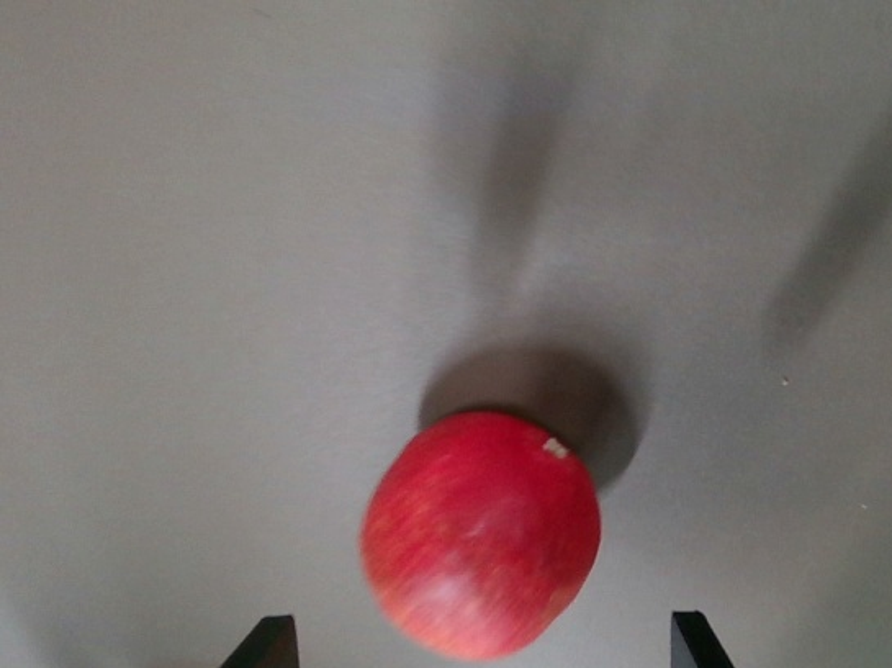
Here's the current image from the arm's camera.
Q1. If the end effector travels 4 centimetres straight along where it's pointed, does it stop short of the red apple at [482, 523]? True or false?
A1. False.

Q2. To center the red apple at [482, 523] on the gripper's axis, what sideways and vertical motion is required?
A2. 0.2 centimetres left; 2.1 centimetres up.

